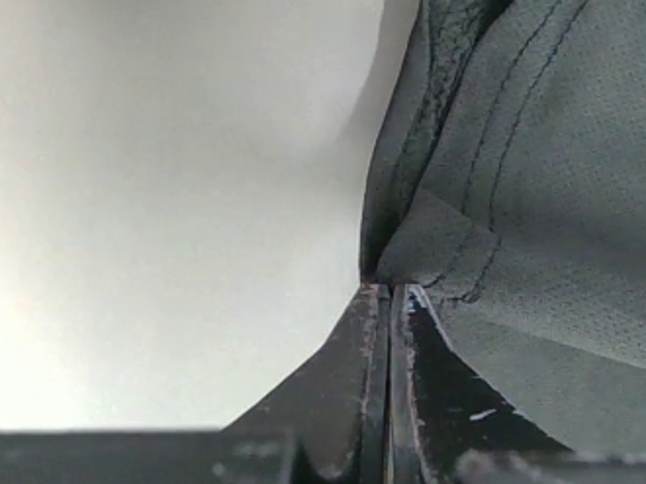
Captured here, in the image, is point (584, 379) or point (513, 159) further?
point (584, 379)

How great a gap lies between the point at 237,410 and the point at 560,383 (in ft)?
0.280

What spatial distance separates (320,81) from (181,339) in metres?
0.072

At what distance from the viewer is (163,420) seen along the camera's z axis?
20.1cm

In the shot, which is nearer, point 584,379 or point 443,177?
point 443,177

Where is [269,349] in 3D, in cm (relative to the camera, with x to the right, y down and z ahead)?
(-1.3, 2.6, 19.2)

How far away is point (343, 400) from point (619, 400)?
5.53 inches

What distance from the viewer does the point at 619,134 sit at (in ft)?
0.541

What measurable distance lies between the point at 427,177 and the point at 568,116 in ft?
0.110

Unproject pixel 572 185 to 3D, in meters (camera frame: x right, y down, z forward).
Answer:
(0.056, -0.013, 0.168)

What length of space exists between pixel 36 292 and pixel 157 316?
0.028 m

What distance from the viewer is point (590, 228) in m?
0.172

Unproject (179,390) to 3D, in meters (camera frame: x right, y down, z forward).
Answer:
(-0.036, 0.037, 0.197)

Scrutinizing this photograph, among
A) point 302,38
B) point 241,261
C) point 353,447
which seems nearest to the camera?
point 353,447

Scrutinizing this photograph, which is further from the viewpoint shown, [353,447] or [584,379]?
[584,379]

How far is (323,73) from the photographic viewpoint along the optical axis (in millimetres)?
163

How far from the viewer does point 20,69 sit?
6.38 inches

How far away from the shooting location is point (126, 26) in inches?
6.24

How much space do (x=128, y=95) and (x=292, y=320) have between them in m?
0.065

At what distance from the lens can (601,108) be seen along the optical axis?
0.531 feet

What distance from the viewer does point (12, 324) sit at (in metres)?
0.188

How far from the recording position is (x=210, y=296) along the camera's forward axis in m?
0.186

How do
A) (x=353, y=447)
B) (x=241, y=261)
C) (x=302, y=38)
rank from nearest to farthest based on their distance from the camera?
(x=353, y=447), (x=302, y=38), (x=241, y=261)
